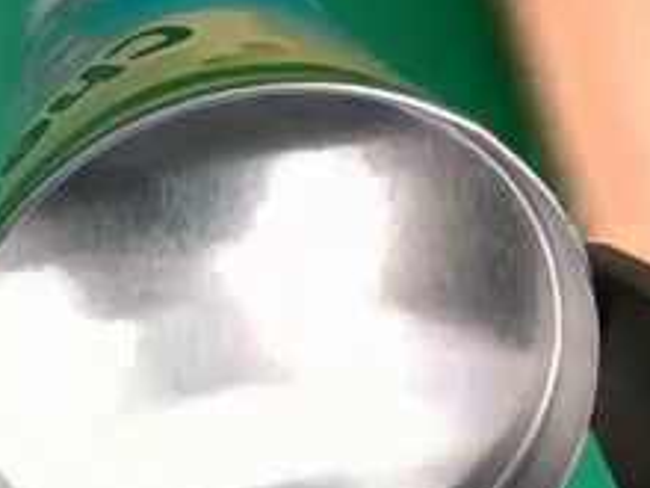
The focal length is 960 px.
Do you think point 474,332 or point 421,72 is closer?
point 474,332

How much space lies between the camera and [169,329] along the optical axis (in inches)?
3.82

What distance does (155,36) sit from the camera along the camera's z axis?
0.353ft

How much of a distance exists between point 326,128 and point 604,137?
0.701ft

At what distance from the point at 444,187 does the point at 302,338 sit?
0.021m

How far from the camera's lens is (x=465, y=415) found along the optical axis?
10.8cm

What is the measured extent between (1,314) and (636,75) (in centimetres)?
23.9

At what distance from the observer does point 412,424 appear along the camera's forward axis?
107mm

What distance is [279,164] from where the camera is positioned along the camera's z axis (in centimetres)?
9.3

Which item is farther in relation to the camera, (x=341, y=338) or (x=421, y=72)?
(x=421, y=72)

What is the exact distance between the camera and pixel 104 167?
90mm

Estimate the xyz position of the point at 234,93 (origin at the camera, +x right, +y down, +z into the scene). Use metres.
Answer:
(-0.008, -0.014, 0.085)

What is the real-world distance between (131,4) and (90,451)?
2.47 inches

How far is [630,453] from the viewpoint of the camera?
10.0 cm

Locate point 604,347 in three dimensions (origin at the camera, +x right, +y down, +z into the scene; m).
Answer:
(0.028, 0.010, 0.104)

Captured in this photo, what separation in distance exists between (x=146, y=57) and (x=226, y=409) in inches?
1.48

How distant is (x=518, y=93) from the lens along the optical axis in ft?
1.076

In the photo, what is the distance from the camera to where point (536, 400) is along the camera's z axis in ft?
0.359

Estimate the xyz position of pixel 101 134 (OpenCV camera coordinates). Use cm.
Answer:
(-2.0, -1.0, 8.4)

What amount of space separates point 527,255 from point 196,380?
36 mm
